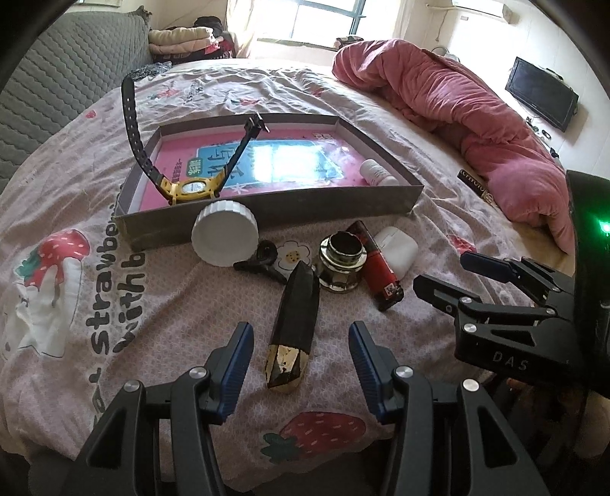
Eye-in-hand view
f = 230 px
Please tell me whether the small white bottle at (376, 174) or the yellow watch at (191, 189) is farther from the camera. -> the small white bottle
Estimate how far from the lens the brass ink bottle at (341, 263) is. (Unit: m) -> 0.167 meters
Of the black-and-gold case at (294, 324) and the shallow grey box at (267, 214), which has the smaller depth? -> the black-and-gold case
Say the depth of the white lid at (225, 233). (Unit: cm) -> 15.7 centimeters
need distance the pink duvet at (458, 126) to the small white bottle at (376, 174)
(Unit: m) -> 0.556 meters
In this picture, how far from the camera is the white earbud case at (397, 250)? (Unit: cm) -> 19.6 centimeters
